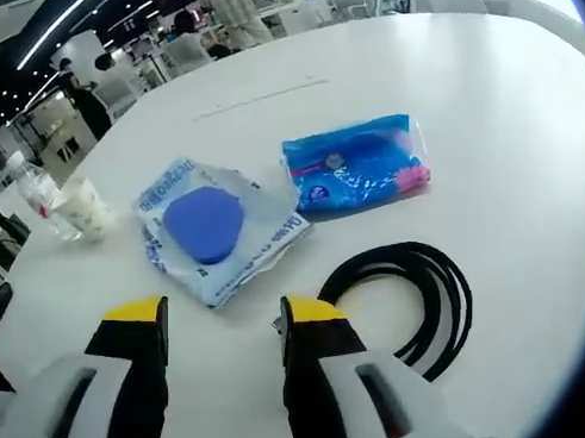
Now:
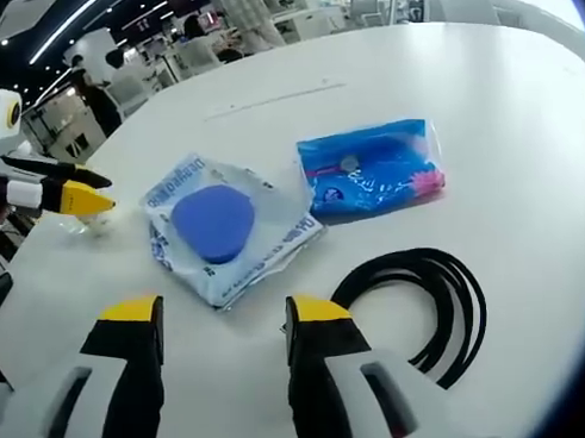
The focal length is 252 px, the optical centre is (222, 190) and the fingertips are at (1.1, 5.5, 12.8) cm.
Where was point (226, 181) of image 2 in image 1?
[215, 183]
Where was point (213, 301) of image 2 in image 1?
[207, 301]
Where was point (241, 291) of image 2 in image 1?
[233, 290]
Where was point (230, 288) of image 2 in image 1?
[223, 288]
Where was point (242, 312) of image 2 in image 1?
[234, 310]
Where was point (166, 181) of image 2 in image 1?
[157, 184]
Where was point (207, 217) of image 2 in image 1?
[198, 218]
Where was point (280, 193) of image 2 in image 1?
[267, 193]
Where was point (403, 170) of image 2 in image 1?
[388, 166]
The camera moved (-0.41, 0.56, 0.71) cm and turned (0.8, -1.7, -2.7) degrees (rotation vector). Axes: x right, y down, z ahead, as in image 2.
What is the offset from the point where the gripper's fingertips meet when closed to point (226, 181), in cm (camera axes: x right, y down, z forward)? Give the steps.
Same point in image 1: (215, 183)
Lens distortion: small
With the camera's turn undone = (215, 183) rotated by (-0.8, 1.7, 2.7) degrees = (223, 186)
Parallax in y = 186 − 181 = 5 px, too small to triangulate
Estimated depth ≈ 28.4 cm
Right of the camera = (x − centre x) × depth ÷ focal length = (226 − 222) × 28.4 ÷ 252 = 0.5 cm
Down from the camera = (y − centre y) × depth ÷ focal length = (181 − 190) × 28.4 ÷ 252 = -1.0 cm
Offset = (right, down, depth) − fingertips = (0.5, -1.0, 28.4) − (1.1, 5.5, 12.8) = (-0.6, -6.5, 15.6) cm
Between the fingers? no
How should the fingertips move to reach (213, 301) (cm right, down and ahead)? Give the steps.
Same point in image 1: (207, 301)
Lens distortion: small
With the camera's turn undone = (207, 301) rotated by (-0.8, 1.7, 2.7) degrees = (209, 304)
Parallax in x = 209 − 213 = -4 px, too small to triangulate
Estimated depth ≈ 17.4 cm
Right of the camera ≈ -0.7 cm
Down from the camera ≈ 8.2 cm
Offset = (right, down, depth) − fingertips = (-0.7, 8.2, 17.4) − (1.1, 5.5, 12.8) = (-1.8, 2.7, 4.6) cm
Between the fingers? no
